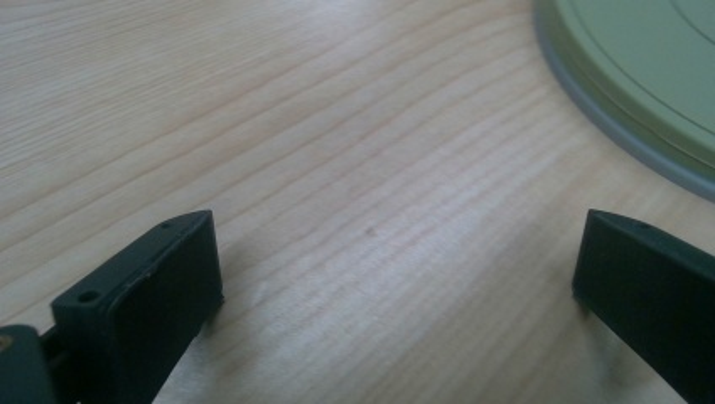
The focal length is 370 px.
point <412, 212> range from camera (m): 0.105
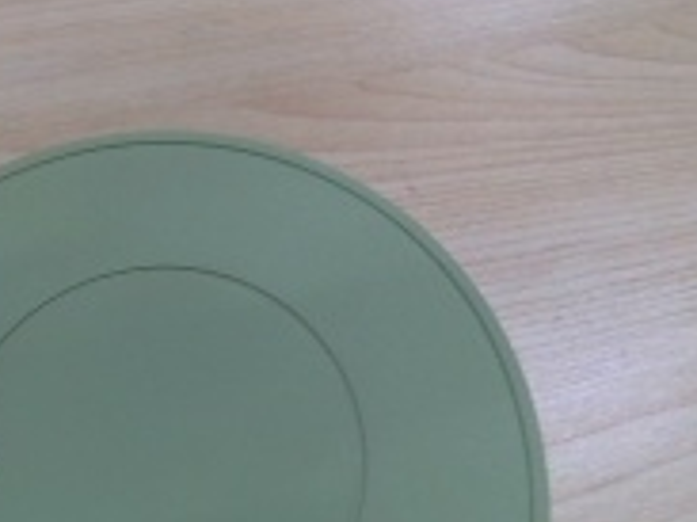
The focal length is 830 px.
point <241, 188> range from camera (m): 0.198
